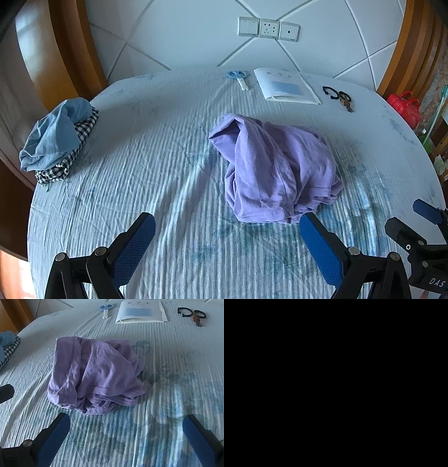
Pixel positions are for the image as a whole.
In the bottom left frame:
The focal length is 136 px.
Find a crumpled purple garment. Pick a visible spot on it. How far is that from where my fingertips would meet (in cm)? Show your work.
Where the fingertips would meet: at (126, 412), depth ≈ 12.9 cm
Crumpled purple garment: at (94, 376), depth ≈ 23.4 cm
Ahead = object depth - fingertip depth = 23.4 - 12.9 = 10.5 cm
Right of the fingertips ≈ -5.5 cm
Down from the fingertips ≈ -3.5 cm
Straight-line distance = sqrt(ahead^2 + right^2 + down^2) = sqrt(10.5^2 + (-5.5)^2 + (-3.5)^2) = 12.4 cm
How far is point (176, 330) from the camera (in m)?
0.385
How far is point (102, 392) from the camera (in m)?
0.229
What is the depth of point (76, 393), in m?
0.229
